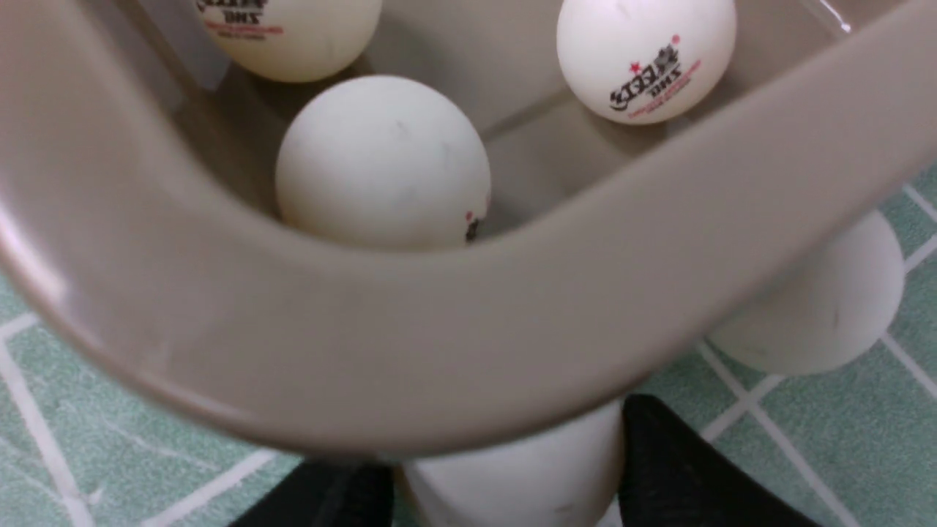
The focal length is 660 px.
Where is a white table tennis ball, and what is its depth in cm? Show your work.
Location: (642, 48)
Edges: (559, 62), (729, 62)
Apparent size = 729 - 559 = 170 px
Actual size ≈ 3.8 cm
Distance from the camera = focal length · actual size / apparent size = 660 · 3.8 / 170 = 14.8 cm
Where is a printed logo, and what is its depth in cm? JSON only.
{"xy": [659, 81], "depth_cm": 14.4}
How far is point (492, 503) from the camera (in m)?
0.094
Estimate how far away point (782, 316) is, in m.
0.127
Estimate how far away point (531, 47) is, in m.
0.176
